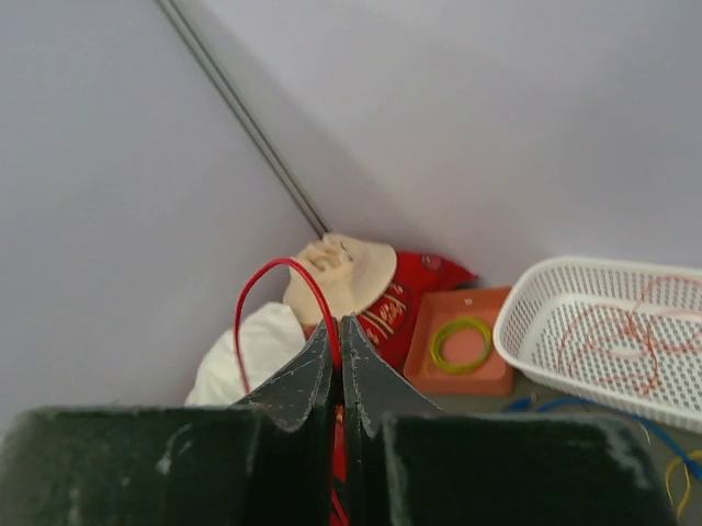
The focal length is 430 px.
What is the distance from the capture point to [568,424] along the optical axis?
0.033 m

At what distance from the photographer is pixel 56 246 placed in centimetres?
71.1

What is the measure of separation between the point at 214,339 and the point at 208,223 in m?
0.252

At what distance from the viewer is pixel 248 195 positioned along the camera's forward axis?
3.167 feet

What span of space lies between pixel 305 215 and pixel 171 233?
339 mm

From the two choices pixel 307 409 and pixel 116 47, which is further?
pixel 116 47

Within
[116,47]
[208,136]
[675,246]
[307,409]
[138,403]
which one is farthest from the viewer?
[208,136]

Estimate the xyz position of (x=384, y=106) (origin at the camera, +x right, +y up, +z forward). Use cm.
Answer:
(5.8, 27.4, 73.6)

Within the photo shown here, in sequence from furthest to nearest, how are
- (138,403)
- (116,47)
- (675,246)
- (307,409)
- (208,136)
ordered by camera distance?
(208,136), (138,403), (116,47), (675,246), (307,409)

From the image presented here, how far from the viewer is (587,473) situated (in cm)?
3.1

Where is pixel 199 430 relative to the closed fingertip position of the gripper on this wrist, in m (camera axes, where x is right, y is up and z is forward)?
(-0.008, 0.008, -0.117)

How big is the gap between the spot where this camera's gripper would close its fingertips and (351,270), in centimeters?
67.1

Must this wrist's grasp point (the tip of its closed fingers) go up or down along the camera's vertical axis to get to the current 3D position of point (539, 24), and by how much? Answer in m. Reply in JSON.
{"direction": "up", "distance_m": 0.317}

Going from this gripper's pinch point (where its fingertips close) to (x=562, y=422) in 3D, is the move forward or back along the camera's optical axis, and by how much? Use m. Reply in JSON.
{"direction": "back", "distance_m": 0.116}

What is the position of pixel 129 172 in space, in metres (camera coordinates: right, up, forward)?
(-0.406, 0.173, 0.784)

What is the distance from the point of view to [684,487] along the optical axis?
0.535 meters

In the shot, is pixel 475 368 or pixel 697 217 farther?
pixel 475 368

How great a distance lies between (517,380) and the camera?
29.15 inches

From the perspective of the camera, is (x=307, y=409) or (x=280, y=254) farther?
(x=280, y=254)

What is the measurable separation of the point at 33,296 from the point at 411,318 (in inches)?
26.13

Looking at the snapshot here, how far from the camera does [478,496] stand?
0.030 m

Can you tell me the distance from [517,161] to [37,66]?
77.7cm

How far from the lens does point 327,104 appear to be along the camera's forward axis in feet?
2.620

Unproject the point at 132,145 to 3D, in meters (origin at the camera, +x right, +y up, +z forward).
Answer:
(-0.402, 0.223, 0.783)

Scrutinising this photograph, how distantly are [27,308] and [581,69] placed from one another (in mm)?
886

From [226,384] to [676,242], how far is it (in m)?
0.744

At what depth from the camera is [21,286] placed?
68.1cm
